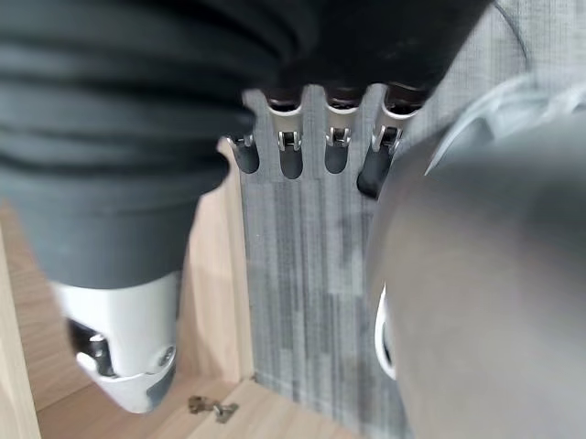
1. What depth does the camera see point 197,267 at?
~27.2 inches
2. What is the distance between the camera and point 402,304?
~3.8 inches
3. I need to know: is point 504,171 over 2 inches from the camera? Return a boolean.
True
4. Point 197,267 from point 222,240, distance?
~3.9 inches
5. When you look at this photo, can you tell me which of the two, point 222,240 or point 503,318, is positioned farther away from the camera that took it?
Point 222,240
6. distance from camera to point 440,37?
~2.6 inches
